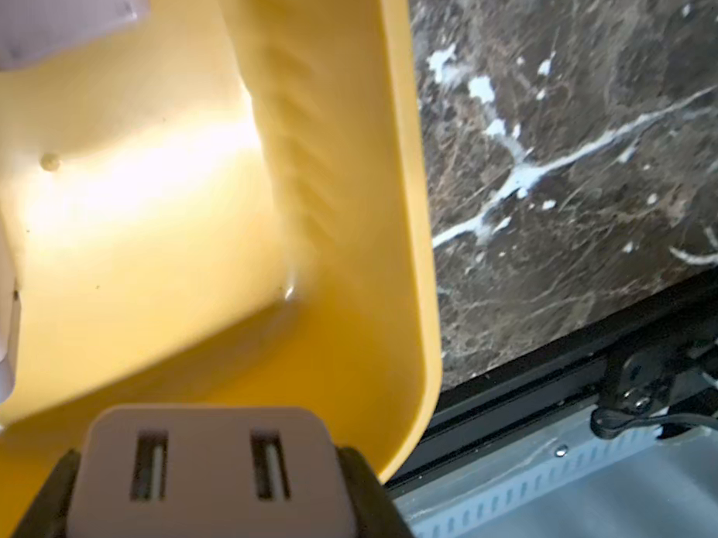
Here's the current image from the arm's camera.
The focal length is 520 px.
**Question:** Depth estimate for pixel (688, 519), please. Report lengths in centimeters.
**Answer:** Pixel (688, 519) sits about 59.2 cm away.

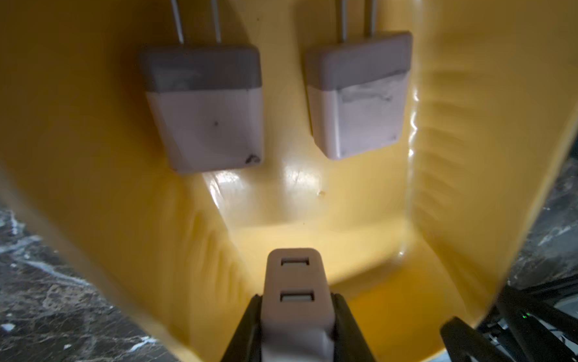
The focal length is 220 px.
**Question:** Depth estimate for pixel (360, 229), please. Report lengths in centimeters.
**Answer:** Pixel (360, 229) sits about 15.8 cm away.

